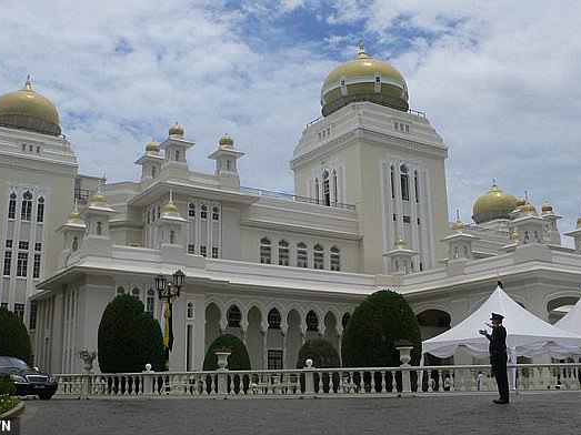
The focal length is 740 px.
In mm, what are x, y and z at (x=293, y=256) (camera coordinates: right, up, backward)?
(187, -2234, -41861)

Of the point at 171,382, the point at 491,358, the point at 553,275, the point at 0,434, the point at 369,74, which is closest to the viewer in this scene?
the point at 0,434

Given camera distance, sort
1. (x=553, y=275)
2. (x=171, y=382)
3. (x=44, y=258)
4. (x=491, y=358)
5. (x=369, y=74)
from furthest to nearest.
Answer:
1. (x=369, y=74)
2. (x=44, y=258)
3. (x=553, y=275)
4. (x=171, y=382)
5. (x=491, y=358)

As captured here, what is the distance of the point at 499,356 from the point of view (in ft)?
42.8

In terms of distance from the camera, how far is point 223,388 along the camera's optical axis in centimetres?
1996

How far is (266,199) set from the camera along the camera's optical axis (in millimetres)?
41947

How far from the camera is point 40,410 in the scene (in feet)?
48.2

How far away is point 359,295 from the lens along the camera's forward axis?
125 feet

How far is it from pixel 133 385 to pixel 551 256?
2108 cm

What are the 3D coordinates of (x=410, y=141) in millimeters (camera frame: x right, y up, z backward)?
(7519, 4772, -46514)

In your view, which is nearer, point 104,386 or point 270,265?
point 104,386

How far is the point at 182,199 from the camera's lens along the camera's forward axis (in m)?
38.3

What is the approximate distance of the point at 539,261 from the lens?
109ft

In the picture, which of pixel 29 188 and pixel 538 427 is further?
pixel 29 188

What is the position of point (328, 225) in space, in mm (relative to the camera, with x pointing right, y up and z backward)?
(2198, -485, -43099)

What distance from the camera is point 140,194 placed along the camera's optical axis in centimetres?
3934

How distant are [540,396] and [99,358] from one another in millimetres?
15486

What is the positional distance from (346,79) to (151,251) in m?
20.4

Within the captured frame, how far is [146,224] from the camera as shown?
40658 mm

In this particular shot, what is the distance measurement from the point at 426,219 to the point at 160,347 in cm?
2491

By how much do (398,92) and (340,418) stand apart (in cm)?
3921

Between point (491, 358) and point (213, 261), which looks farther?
point (213, 261)

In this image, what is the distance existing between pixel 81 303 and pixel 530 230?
20347 mm
